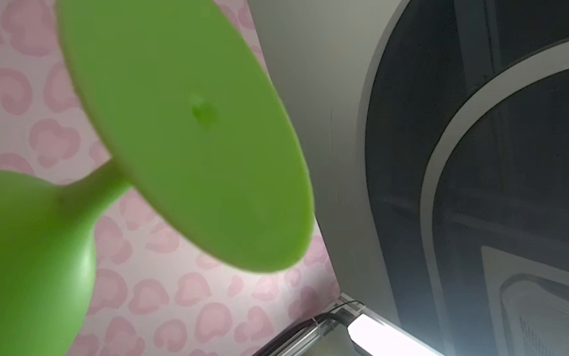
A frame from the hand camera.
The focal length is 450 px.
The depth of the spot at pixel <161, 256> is 72.7 cm.
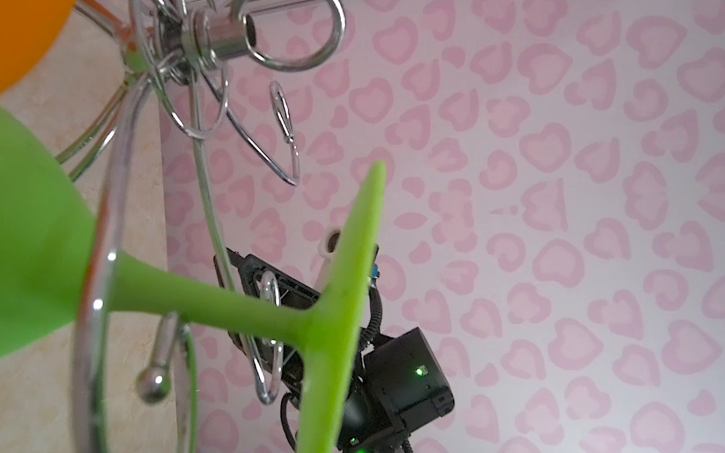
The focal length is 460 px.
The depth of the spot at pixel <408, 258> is 77.8 cm.
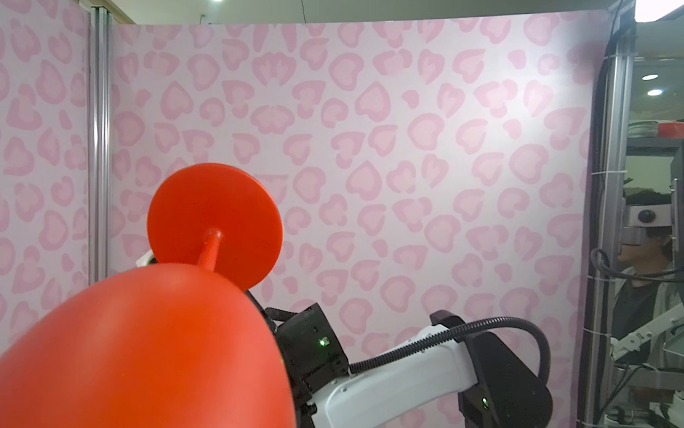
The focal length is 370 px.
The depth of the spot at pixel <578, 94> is 79.5 cm.
